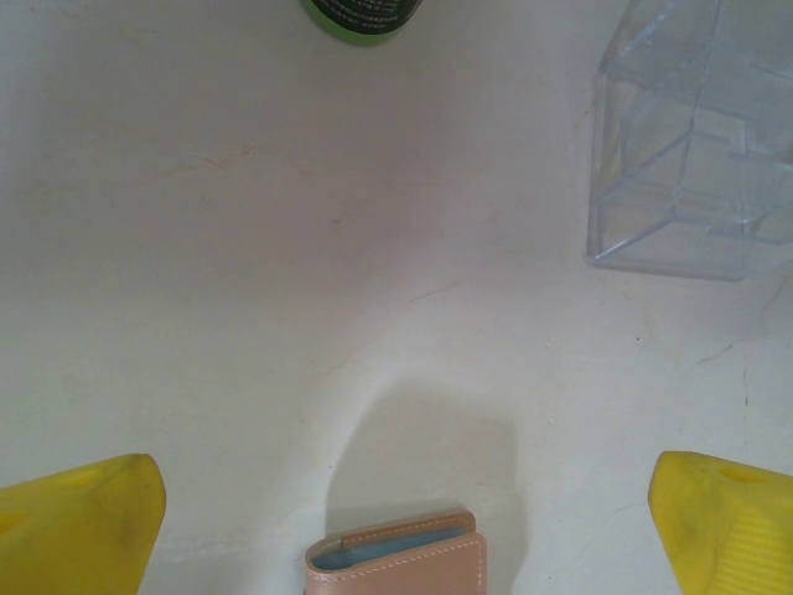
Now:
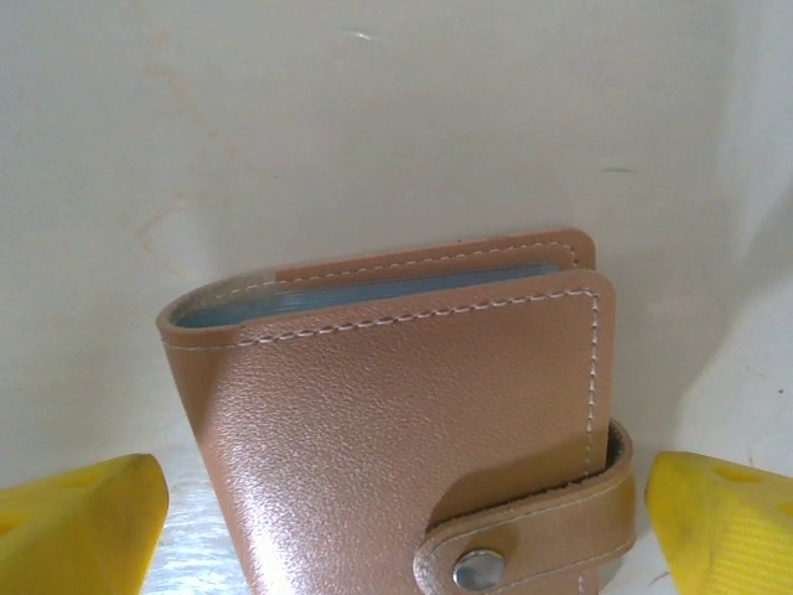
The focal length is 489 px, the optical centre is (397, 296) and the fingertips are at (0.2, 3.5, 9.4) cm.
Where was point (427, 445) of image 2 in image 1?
out of view
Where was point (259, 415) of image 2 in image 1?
out of view
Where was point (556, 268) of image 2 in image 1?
[462, 530]
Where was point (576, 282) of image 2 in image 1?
[472, 537]
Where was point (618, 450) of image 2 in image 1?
out of view
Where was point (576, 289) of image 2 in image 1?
[472, 541]
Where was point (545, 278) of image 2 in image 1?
[461, 537]
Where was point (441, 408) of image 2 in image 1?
out of view
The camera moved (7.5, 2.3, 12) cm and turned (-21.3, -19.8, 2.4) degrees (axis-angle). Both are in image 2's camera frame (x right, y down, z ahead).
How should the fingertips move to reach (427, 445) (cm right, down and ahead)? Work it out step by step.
In image 1: out of view, so can't triangulate
Estimated depth ≈ 7.9 cm
Right of the camera = (x - centre x) · depth / focal length = (427 - 397) · 7.9 / 489 = 0.5 cm
Down from the camera = (y - centre y) · depth / focal length = (445 - 296) · 7.9 / 489 = 2.4 cm
Offset = (right, down, depth) - fingertips = (0.5, 2.4, 7.9) - (0.2, 3.5, 9.4) = (0.3, -1.1, -1.5) cm
Between the fingers? maybe
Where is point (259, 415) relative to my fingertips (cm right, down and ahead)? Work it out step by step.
In image 1: out of view, so can't triangulate
Estimated depth ≈ 7.4 cm
Right of the camera = (x - centre x) · depth / focal length = (259 - 397) · 7.4 / 489 = -2.1 cm
Down from the camera = (y - centre y) · depth / focal length = (415 - 296) · 7.4 / 489 = 1.8 cm
Offset = (right, down, depth) - fingertips = (-2.1, 1.8, 7.4) - (0.2, 3.5, 9.4) = (-2.3, -1.7, -2.0) cm
Between the fingers? no
